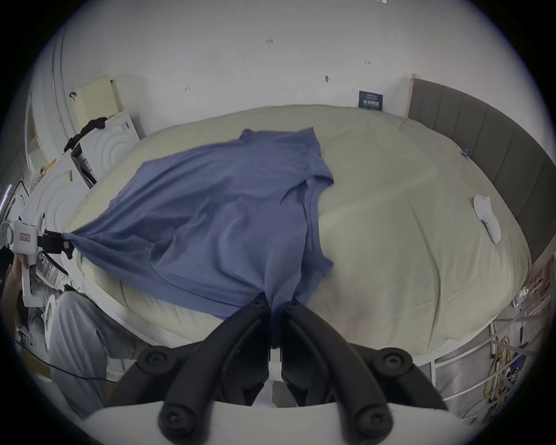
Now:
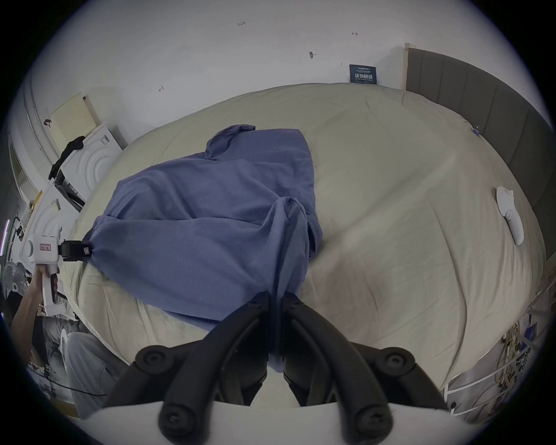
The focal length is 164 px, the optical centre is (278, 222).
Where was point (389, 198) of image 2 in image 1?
[373, 191]
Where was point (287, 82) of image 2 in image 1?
[302, 101]
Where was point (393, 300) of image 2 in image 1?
[374, 253]
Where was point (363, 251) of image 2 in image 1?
[351, 220]
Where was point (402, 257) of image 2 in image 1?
[381, 227]
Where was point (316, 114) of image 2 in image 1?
[324, 131]
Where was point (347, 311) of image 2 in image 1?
[339, 255]
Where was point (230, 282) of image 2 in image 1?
[255, 229]
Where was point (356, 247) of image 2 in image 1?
[346, 217]
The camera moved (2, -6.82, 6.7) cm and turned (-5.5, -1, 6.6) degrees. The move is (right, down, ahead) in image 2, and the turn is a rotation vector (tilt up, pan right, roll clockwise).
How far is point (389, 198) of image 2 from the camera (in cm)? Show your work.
Same point in image 1: (373, 191)
Lens distortion: too large to triangulate
Estimated depth ≈ 18.4 cm
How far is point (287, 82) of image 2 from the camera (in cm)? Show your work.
Same point in image 1: (302, 101)
Lens distortion: too large to triangulate
Estimated depth ≈ 73.5 cm
